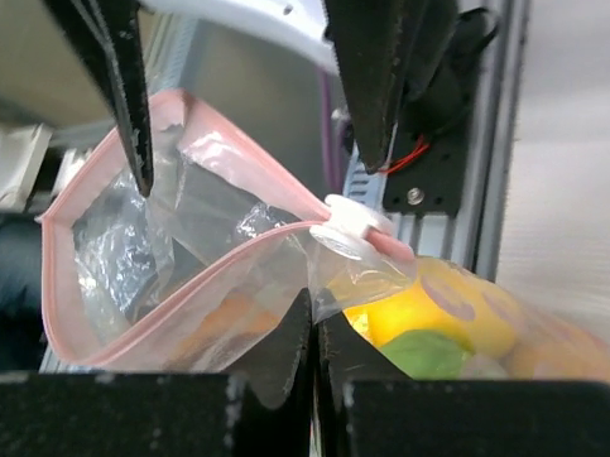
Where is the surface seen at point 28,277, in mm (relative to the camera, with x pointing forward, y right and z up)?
(943, -526, -93)

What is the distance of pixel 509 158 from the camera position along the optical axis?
403 mm

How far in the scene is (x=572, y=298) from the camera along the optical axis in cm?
33.2

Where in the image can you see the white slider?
(358,221)

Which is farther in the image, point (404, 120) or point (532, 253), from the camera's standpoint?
point (404, 120)

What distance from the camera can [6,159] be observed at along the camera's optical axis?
2.808 feet

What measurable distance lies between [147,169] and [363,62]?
0.261 feet

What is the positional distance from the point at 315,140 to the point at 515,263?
25.0 cm

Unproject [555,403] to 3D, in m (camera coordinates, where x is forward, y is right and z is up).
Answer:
(0.033, 0.017, -0.012)

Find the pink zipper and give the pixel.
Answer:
[164, 308]

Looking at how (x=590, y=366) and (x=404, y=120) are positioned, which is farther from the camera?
(x=404, y=120)

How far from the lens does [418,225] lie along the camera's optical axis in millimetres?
422

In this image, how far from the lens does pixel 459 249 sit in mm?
387

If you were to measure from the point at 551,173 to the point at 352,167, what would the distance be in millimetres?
182

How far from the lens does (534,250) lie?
363mm

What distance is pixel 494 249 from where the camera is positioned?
0.384 m

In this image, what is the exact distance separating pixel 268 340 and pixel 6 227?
106.8 cm

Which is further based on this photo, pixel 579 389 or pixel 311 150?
pixel 311 150

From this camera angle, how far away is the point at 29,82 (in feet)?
6.795
